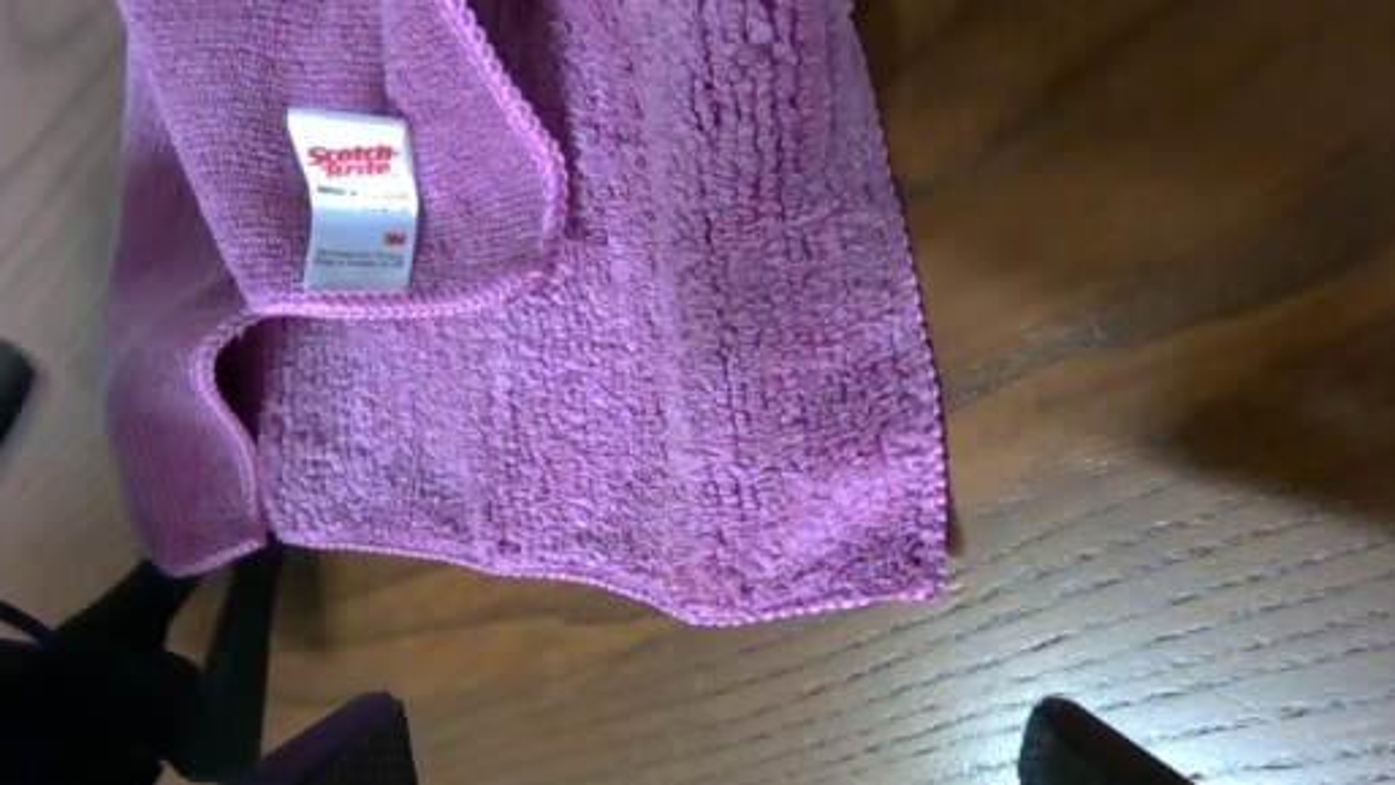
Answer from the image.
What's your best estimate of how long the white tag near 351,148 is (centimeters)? Roughly 3.1 cm at its longest.
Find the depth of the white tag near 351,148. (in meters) I'd say 0.159 m.
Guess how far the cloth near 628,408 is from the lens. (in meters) 0.159 m or so.
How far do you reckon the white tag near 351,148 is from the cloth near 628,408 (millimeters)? Close to 69 mm.
